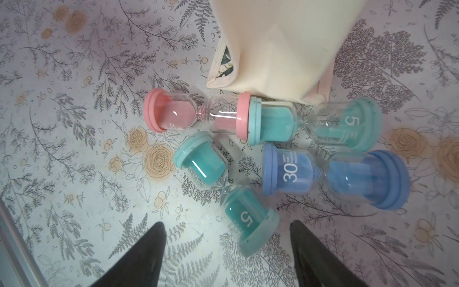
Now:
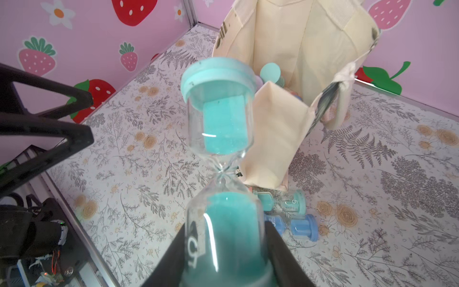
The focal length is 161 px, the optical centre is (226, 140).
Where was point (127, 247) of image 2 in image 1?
[37, 189]
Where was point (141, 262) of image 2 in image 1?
[56, 213]
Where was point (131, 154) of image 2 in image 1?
[47, 44]
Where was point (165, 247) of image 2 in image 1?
[92, 194]
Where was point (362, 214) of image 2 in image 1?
out of view
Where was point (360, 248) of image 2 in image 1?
out of view
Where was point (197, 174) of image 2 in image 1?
[152, 75]
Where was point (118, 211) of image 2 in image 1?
[26, 133]
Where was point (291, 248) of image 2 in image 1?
[320, 216]
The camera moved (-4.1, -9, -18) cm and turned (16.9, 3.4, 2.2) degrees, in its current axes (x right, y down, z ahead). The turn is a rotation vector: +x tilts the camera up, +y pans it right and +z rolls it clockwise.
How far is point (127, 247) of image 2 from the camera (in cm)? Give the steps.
In image 1: (37, 189)
Lens distortion: small, but non-square pixels can throw off triangulation
Depth: about 34.8 cm
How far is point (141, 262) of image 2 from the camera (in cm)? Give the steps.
In image 1: (56, 213)
Lens distortion: small, but non-square pixels can throw off triangulation
Depth: about 33.2 cm
